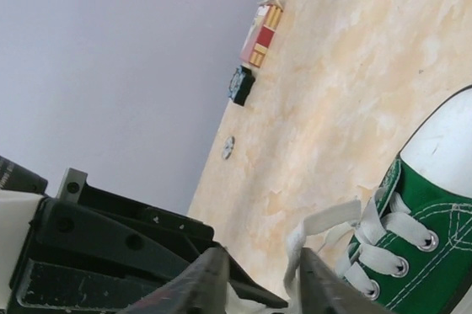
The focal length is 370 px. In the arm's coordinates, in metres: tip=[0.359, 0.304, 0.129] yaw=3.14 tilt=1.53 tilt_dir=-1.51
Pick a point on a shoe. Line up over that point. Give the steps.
Shoe: at (453, 227)
Spot straight below the gripper: (362, 284)
Offset right in the picture: about 0.044 m
Offset up in the picture: about 0.012 m
Picture right, in the arm's axes = (cos(yaw), sin(yaw)) = (cos(3.14), sin(3.14)) = (-1.000, 0.002)
Picture up, in the arm's axes = (-sin(yaw), cos(yaw)) = (-0.002, -1.000)
Move = offset right * picture right + offset up * picture up = 0.044 * (-1.000, 0.002) + 0.012 * (-0.002, -1.000) = (-0.044, -0.012) m
Goal = tip + move = (0.359, 0.304) + (-0.044, -0.012) = (0.315, 0.292) m
Length of the move = sqrt((-0.044)^2 + (-0.012)^2) = 0.046 m
Lined up already (within 0.02 m)? 0.046 >= 0.02, so no
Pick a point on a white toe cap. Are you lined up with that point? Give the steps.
White toe cap: at (460, 145)
Spot straight below the gripper: (362, 284)
Offset right in the picture: about 0.062 m
Offset up in the picture: about 0.045 m
Picture right, in the arm's axes = (cos(yaw), sin(yaw)) = (cos(3.14), sin(3.14)) = (-1.000, 0.002)
Picture up, in the arm's axes = (-sin(yaw), cos(yaw)) = (-0.002, -1.000)
Move = offset right * picture right + offset up * picture up = 0.062 * (-1.000, 0.002) + 0.045 * (-0.002, -1.000) = (-0.062, -0.045) m
Goal = tip + move = (0.359, 0.304) + (-0.062, -0.045) = (0.297, 0.259) m
Length of the move = sqrt((-0.062)^2 + (-0.045)^2) = 0.077 m
Lined up (within 0.02 m)? 0.077 >= 0.02, so no
